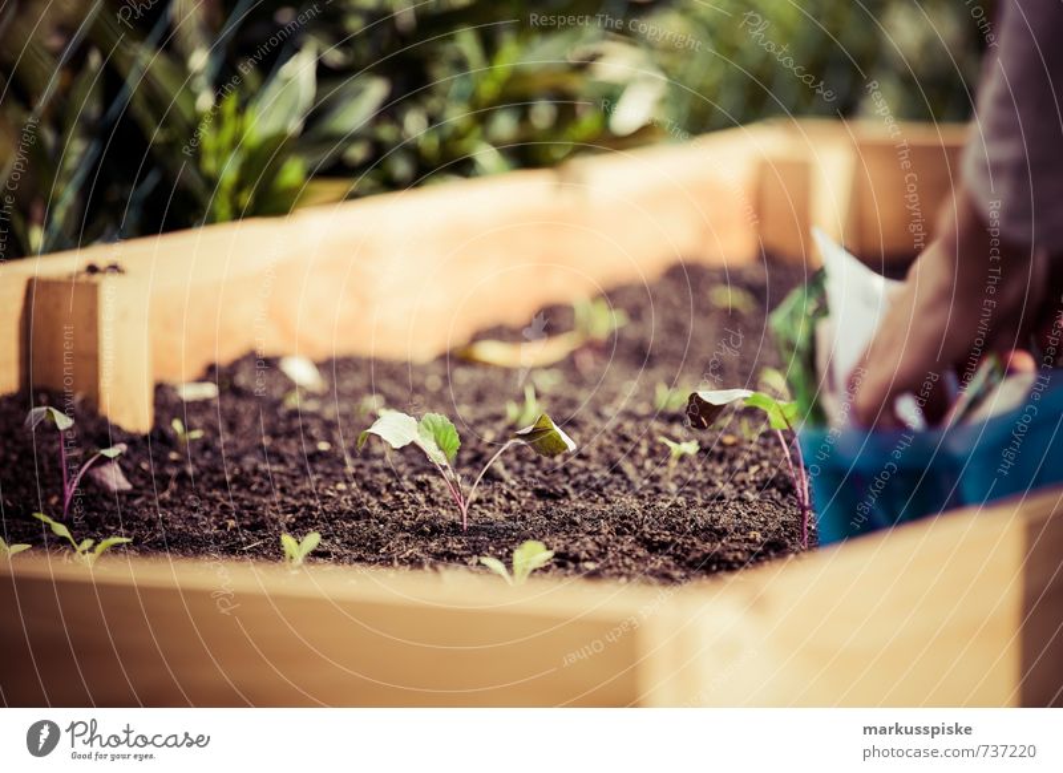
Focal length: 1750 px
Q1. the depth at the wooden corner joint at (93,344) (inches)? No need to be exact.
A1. 38 in.

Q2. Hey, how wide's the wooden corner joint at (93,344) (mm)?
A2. 79 mm.

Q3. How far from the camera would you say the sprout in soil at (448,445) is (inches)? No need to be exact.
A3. 34 in.

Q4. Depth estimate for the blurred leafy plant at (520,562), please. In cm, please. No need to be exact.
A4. 84 cm.

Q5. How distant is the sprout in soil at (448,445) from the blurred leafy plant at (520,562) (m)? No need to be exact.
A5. 0.07 m.

